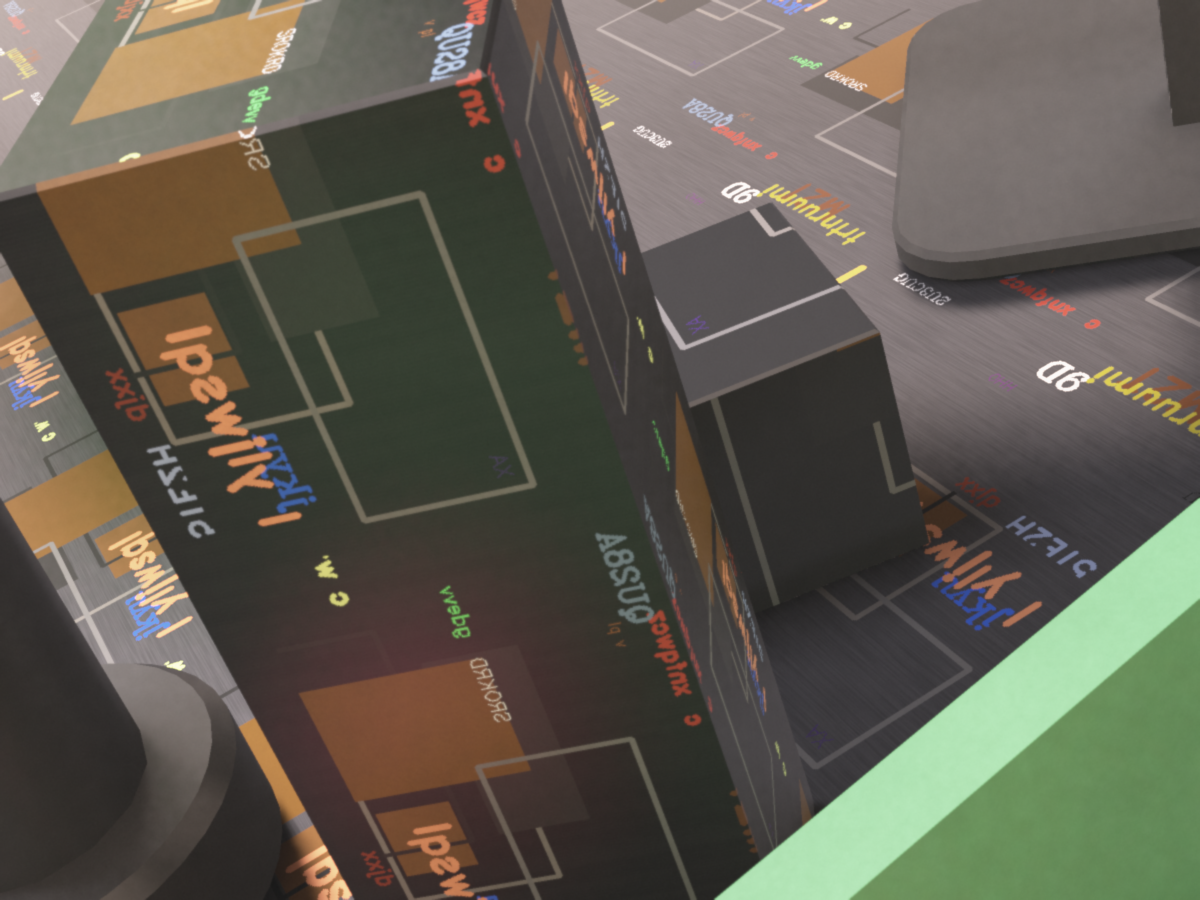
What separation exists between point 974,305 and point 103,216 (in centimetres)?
33.0

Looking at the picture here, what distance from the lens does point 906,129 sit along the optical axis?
1.927ft

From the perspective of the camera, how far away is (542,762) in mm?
286

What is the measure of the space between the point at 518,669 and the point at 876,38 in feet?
1.476

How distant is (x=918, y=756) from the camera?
225 millimetres

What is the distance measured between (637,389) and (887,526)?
6.75 inches

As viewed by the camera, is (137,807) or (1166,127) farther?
(1166,127)

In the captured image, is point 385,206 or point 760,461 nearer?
point 385,206

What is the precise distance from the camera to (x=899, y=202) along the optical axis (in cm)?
55.2

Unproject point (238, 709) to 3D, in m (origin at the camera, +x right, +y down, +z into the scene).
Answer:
(-0.091, 0.066, 0.465)

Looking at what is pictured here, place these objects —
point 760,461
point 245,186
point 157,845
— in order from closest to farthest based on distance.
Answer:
point 245,186
point 157,845
point 760,461

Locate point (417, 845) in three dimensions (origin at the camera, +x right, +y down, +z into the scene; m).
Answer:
(-0.030, 0.064, 0.298)

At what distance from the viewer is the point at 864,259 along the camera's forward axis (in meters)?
0.551

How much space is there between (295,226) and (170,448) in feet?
0.133

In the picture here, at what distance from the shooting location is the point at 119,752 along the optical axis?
0.392 meters

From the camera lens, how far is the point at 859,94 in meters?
0.638

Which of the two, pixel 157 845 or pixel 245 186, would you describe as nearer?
pixel 245 186

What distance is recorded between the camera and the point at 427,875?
11.90 inches

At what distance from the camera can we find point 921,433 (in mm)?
476

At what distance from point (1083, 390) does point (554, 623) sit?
24.4 centimetres

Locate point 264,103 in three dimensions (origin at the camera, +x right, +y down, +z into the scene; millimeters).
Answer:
(-42, -43, 229)

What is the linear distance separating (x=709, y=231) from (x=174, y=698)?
172 millimetres

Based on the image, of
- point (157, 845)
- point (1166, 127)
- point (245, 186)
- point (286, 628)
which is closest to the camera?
point (245, 186)
